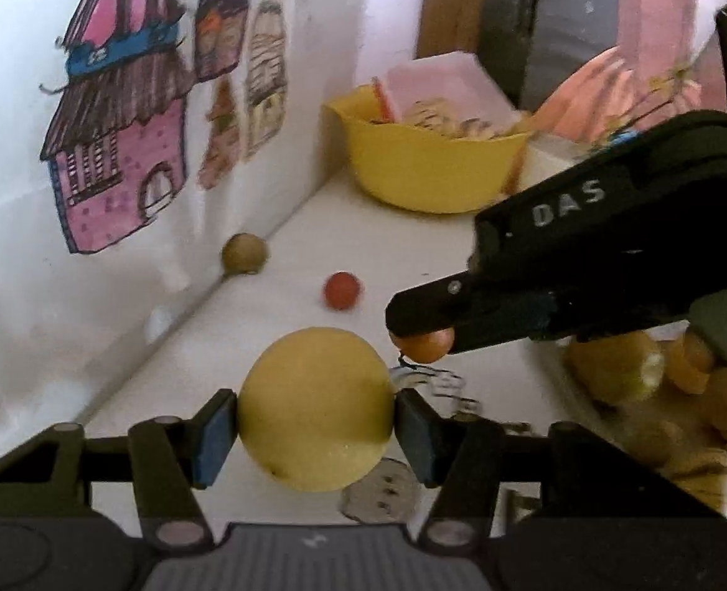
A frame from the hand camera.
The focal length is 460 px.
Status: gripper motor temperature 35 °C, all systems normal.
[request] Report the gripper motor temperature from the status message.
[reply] 35 °C
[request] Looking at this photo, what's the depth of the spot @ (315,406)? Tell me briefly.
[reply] Looks like 0.132 m.
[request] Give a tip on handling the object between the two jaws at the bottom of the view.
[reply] Grip it evenly on both sides with gentle pressure so it doesn't roll free or get squashed.
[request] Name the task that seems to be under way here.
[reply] Picking up round objects with grippers
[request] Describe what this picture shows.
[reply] Two black grippers work over a white surface, one holding a round yellow object and the other a small orange one, with a yellow bowl, small balls and colourful drawings nearby.
